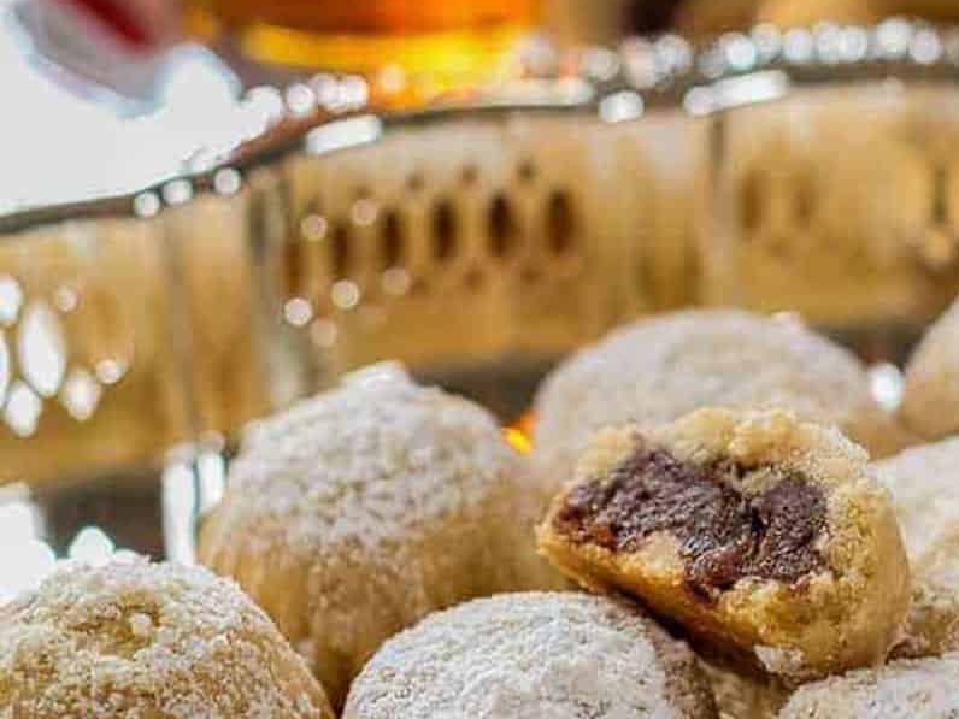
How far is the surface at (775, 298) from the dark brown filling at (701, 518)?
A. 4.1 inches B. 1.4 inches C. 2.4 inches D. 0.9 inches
A. 4.1 inches

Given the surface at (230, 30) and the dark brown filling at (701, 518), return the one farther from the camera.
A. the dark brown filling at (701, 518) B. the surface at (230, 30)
B. the surface at (230, 30)

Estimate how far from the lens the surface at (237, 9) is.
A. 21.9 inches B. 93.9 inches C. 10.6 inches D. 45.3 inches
A. 21.9 inches

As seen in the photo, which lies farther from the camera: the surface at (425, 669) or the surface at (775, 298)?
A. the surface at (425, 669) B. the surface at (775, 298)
B. the surface at (775, 298)

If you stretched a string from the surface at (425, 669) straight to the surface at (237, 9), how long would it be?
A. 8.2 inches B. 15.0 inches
A. 8.2 inches

